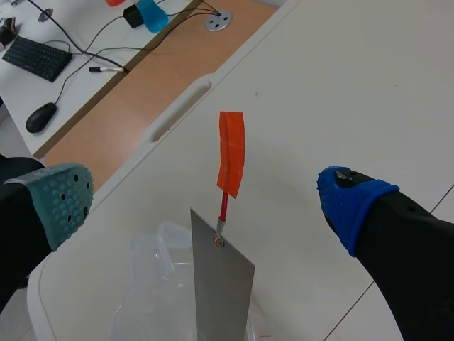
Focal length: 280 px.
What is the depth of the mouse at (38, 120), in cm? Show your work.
Real span ~ 10.8 cm
Endpoints: (28, 131), (55, 104)
Span in the image = sqrt((55 - 28)**2 + (131 - 104)**2) = 38 px
Distance = focal length * real span / span in the image = 280 * 10.8 / 38 = 79.6 cm
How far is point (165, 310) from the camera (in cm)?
25.5
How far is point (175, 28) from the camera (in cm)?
80.9
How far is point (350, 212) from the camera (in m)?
0.092
